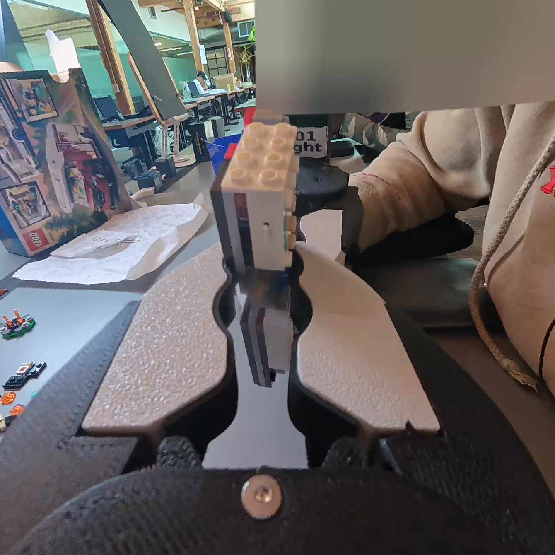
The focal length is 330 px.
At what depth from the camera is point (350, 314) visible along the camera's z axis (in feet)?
0.302

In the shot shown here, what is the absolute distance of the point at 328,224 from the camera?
210 mm

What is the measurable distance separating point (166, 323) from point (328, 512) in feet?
0.184

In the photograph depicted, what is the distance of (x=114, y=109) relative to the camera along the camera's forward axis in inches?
169.75

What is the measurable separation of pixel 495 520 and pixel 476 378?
22.7 centimetres

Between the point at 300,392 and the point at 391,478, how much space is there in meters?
0.023

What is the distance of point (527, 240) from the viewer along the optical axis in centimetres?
23.0

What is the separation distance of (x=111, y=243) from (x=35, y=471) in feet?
1.718

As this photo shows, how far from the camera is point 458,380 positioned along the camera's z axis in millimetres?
75

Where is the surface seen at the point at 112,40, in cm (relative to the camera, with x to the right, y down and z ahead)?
(-234.9, -336.8, 453.7)

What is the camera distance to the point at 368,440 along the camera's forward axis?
6.4 centimetres

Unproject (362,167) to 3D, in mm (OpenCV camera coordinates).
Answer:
(209, -276, 830)

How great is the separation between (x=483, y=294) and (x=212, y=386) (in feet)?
0.998

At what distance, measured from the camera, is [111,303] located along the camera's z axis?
0.387 m

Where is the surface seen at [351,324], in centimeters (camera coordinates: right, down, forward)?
(1.9, 1.2, 8.9)

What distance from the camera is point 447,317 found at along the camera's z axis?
0.291m

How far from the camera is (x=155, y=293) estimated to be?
0.096 m

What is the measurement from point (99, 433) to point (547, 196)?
266 millimetres
